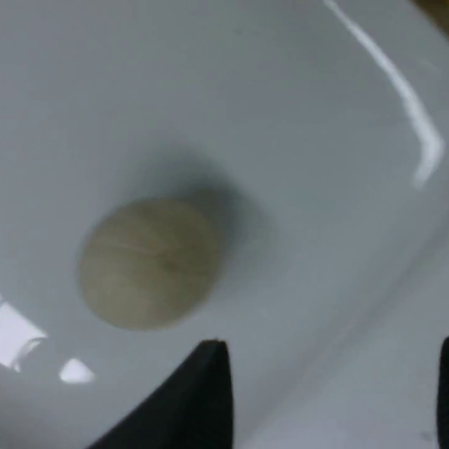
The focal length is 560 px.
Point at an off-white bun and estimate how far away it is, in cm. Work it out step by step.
Pixel: (151, 251)
Edges: (80, 264), (217, 264)
Apparent span = 217 − 80 = 137 px
Physical span ≈ 5.1 cm
Distance from the camera = focal length × physical span ÷ apparent span = 560 × 5.1 ÷ 137 = 20.8 cm
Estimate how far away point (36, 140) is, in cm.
23.5
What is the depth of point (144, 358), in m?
0.248
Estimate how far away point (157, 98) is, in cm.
23.1
